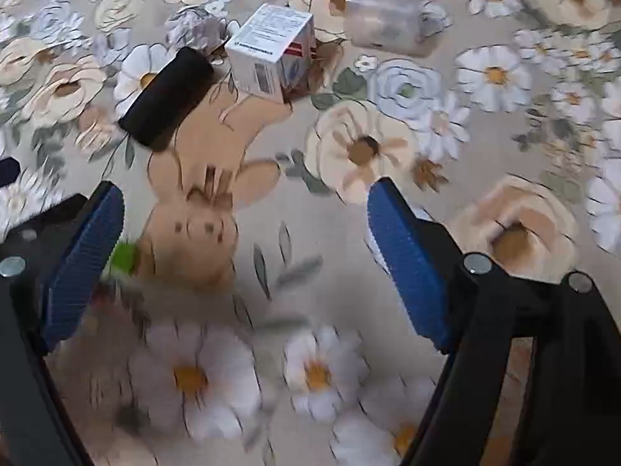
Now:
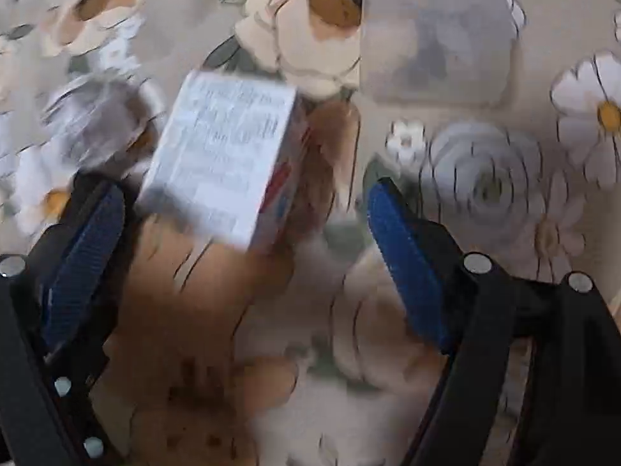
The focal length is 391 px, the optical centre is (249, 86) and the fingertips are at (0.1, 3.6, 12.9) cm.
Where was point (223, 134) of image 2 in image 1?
[275, 25]
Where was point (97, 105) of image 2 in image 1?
[205, 18]
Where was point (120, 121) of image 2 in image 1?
[215, 30]
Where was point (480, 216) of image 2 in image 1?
[400, 103]
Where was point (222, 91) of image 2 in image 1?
[278, 10]
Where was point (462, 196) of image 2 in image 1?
[390, 91]
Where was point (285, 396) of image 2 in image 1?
[267, 190]
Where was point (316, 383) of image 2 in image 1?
[289, 181]
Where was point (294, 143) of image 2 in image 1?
[306, 42]
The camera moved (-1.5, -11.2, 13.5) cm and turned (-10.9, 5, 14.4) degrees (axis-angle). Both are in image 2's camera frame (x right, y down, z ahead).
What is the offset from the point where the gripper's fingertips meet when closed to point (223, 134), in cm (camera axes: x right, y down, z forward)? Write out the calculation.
Match in image 1: (275, 25)
Lens distortion: small
Without the rotation = (275, 25) rotated by (10.9, -5, -14.4) degrees = (215, -54)
Disparity in y = -54 - 134 = -188 px
Pixels from centre = -54 - 86 = -140 px
Depth = (focal length · move down - pixels from centre · move ahead) / disparity = (391 · (-11.2) - (-140) · 13.5) / (-188) = (-4379.2 - (-1890)) / (-188) = -2489.2 / (-188) = 13.2 cm
Right of the camera = (x - centre x) · depth / focal length = (223 - 249) · 13.2 / 391 = -0.9 cm
Down from the camera = (y - centre y) · depth / focal length = (134 - 86) · 13.2 / 391 = 1.6 cm
Offset = (right, down, depth) - fingertips = (-0.9, 1.6, 13.2) - (0.1, 3.6, 12.9) = (-1.0, -2.0, 0.3) cm
Would closing now pinch that exact spot? no
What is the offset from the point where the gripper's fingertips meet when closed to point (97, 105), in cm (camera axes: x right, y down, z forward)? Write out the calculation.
Match in image 1: (205, 18)
Lens distortion: small
Without the rotation = (205, 18) rotated by (10.9, -5, -14.4) degrees = (141, -44)
Disparity in y = -44 - 105 = -149 px
Pixels from centre = -44 - 86 = -130 px
Depth = (focal length · move down - pixels from centre · move ahead) / disparity = (391 · (-11.2) - (-130) · 13.5) / (-149) = (-4379.2 - (-1755)) / (-149) = -2624.2 / (-149) = 17.6 cm
Right of the camera ≈ -7.2 cm
Down from the camera ≈ 0.9 cm
Offset = (right, down, depth) - fingertips = (-7.2, 0.9, 17.6) - (0.1, 3.6, 12.9) = (-7.3, -2.7, 4.7) cm
Would closing now pinch that exact spot? no
